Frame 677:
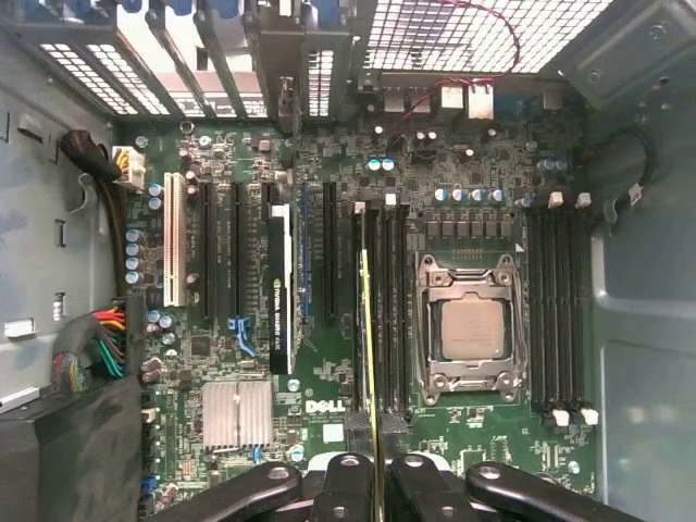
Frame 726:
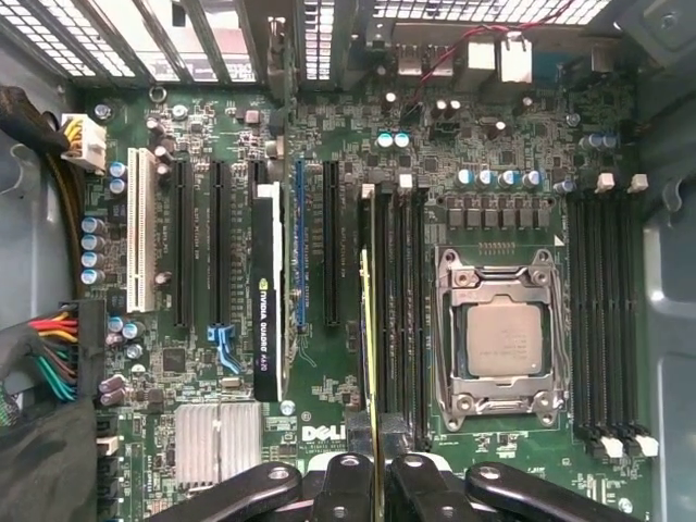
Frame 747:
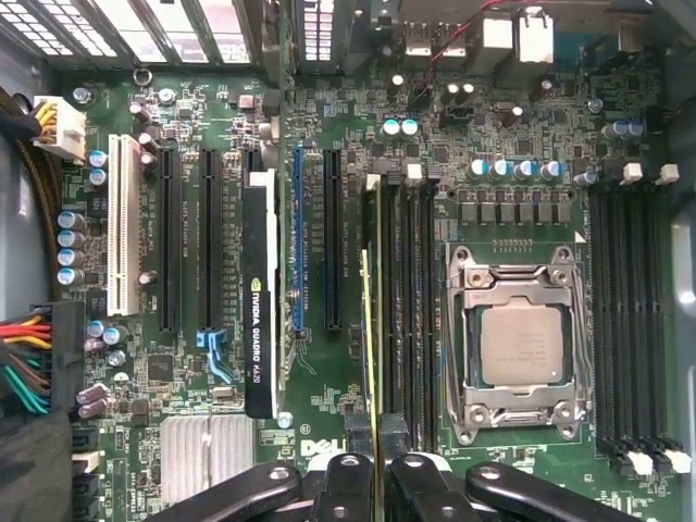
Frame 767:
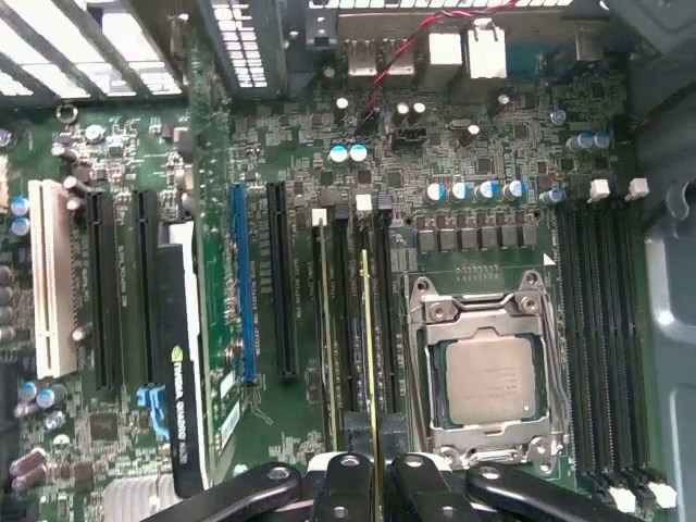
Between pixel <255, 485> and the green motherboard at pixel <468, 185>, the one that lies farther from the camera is the green motherboard at pixel <468, 185>.
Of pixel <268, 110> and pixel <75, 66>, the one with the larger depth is pixel <268, 110>.
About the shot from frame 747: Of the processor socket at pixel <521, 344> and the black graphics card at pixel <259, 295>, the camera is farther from the processor socket.
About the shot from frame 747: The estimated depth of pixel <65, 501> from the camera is 0.181 m.
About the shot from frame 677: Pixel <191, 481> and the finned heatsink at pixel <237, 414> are 0.057 m apart.
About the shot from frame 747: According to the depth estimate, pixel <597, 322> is 0.231 m from the camera.
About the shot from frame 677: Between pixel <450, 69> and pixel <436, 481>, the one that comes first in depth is pixel <436, 481>.
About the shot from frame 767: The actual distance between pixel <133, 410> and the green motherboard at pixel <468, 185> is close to 0.194 m.
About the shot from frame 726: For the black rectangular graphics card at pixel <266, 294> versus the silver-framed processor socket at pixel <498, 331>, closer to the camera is the black rectangular graphics card.
